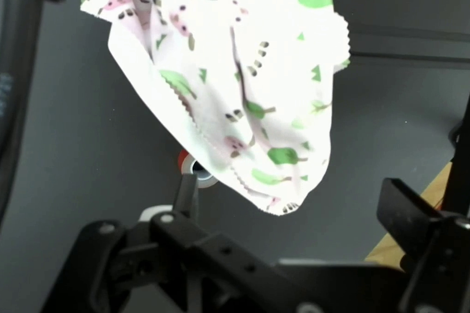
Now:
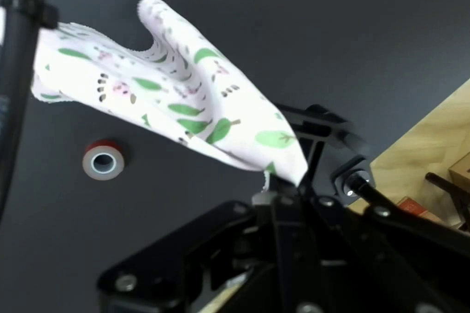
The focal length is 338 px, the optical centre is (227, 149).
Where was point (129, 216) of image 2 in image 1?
[235, 222]
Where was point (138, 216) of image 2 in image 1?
[244, 220]
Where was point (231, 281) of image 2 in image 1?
moved
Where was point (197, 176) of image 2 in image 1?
hidden
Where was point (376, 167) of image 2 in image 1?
hidden
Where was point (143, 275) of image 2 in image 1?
on the gripper
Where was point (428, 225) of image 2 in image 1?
on the gripper
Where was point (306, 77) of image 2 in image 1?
[412, 20]
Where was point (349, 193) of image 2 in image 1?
out of view
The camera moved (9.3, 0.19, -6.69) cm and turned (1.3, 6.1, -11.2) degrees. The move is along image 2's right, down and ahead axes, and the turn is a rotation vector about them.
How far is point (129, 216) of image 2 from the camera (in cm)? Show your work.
Same point in image 1: (235, 222)
Lens distortion: small
Without the rotation = (235, 222) rotated by (-1.3, -6.1, 11.2) degrees = (184, 227)
Shift in x = 184 − 129 = 55 px
Pixels from centre = 184 − 227 = -43 px
Depth = (focal length × move right − pixels from centre × move ahead) ÷ shift = (338 × 9.3 − (-43) × (-6.69)) ÷ 55 = (3143.4 − 287.67) ÷ 55 = 2855.73 ÷ 55 = 51.9 cm
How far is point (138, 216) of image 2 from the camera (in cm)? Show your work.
Same point in image 1: (244, 220)
Lens distortion: small
Without the rotation = (244, 220) rotated by (-1.3, -6.1, 11.2) degrees = (193, 227)
Shift in x = 193 − 138 = 55 px
Pixels from centre = 193 − 227 = -34 px
Depth = (focal length × move right − pixels from centre × move ahead) ÷ shift = (338 × 9.3 − (-34) × (-6.69)) ÷ 55 = (3143.4 − 227.46) ÷ 55 = 2915.94 ÷ 55 = 53.0 cm
